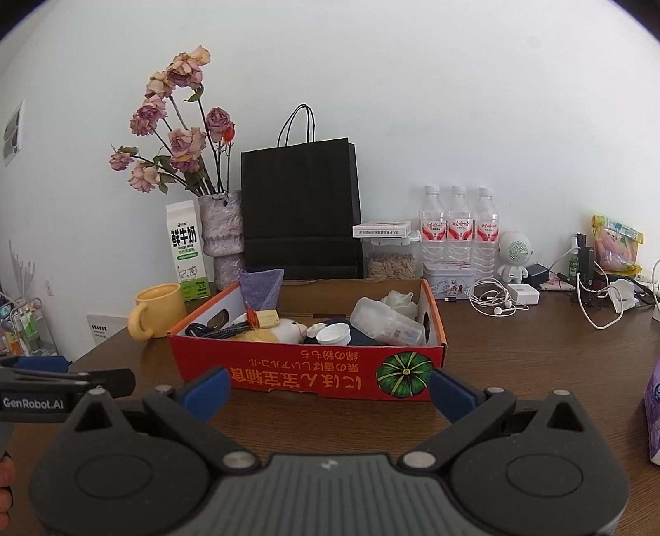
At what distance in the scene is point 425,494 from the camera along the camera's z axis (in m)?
0.044

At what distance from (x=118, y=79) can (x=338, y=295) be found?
3.636 ft

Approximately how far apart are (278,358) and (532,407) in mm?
277

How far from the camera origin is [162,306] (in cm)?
48.7

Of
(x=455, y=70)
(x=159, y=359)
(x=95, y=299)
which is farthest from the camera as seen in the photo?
(x=95, y=299)

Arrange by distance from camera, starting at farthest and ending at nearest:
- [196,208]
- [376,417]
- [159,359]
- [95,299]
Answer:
[95,299]
[196,208]
[159,359]
[376,417]

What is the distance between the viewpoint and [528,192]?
1.947ft

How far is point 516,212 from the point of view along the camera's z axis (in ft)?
2.025

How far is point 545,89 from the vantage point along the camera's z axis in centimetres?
48.6

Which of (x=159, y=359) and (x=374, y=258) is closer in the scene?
(x=159, y=359)

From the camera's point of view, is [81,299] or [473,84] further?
[81,299]

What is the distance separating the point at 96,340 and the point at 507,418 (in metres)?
1.543

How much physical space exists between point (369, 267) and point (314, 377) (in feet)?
1.151

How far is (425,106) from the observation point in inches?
22.93

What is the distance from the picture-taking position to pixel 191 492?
4.2 centimetres

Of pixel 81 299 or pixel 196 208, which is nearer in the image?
pixel 196 208

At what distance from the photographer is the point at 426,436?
263 mm

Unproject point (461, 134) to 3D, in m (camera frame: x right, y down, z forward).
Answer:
(0.300, -0.376, 0.587)

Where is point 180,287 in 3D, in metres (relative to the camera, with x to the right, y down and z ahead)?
(-0.281, -0.020, 0.524)

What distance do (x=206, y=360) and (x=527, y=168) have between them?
0.763m

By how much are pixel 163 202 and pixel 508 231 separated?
94.8 cm

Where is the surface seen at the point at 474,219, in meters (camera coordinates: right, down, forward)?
(0.320, -0.173, 0.617)

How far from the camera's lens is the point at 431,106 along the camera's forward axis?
22.85 inches
